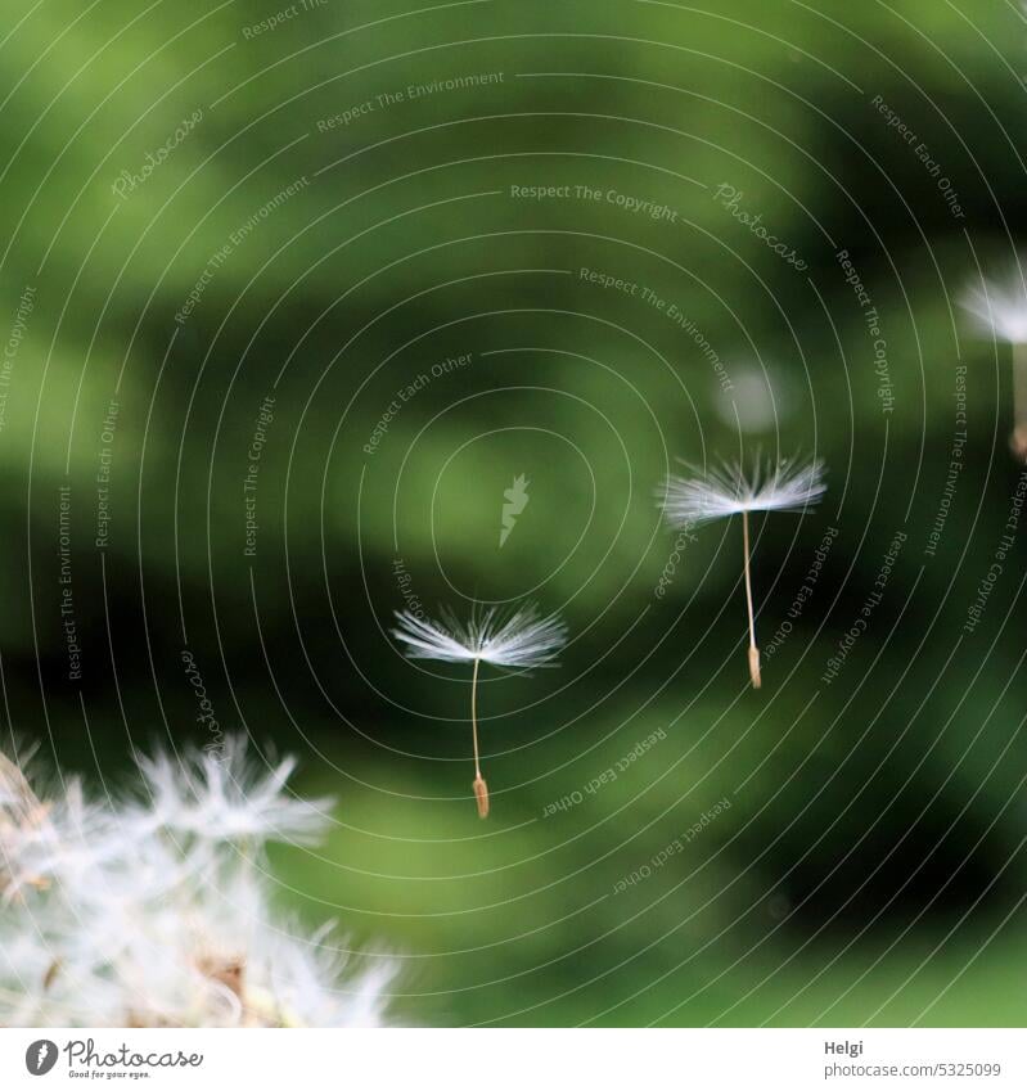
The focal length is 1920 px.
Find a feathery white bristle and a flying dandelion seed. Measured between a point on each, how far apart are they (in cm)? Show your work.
Feathery white bristle: pixel (485, 638), depth: about 14.4 cm
Flying dandelion seed: pixel (742, 500), depth: about 14.4 cm
Gap across the image: about 2.2 cm
Depth gap = 14.4 - 14.4 = 0.0 cm
Straight-line distance = sqrt(gap across the image^2 + depth gap^2) = sqrt(2.2^2 + 0.0^2) = 2.2 cm
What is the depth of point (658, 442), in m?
0.143
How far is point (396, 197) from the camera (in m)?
0.142
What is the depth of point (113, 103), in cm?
14.0
